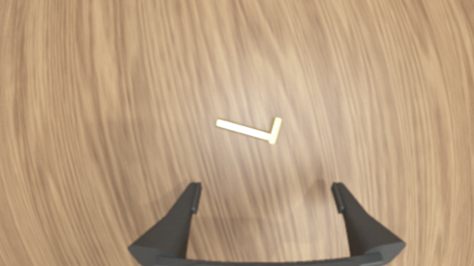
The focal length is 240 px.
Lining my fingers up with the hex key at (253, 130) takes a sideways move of 10 mm to the left.
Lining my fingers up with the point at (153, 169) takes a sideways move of 78 mm to the left.
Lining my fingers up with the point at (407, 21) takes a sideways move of 119 mm to the right.
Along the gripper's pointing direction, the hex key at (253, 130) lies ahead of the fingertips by 24 mm.
